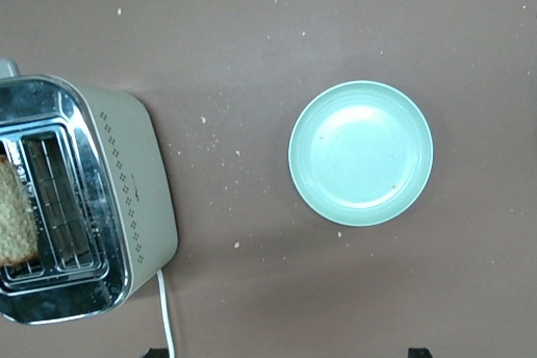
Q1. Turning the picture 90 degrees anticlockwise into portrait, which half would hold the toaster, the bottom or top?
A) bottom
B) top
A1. A

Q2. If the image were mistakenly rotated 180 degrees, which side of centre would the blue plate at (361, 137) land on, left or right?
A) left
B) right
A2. A

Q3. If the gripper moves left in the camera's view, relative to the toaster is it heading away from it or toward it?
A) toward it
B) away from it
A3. A

